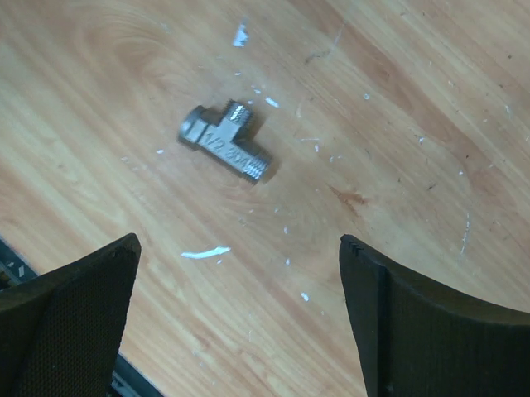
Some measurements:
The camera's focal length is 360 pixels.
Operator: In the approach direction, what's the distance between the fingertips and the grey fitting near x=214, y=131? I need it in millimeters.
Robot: 76
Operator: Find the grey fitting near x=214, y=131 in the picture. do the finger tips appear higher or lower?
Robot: lower
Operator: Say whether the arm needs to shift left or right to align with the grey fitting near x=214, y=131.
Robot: left
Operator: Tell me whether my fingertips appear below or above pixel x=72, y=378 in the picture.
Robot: above
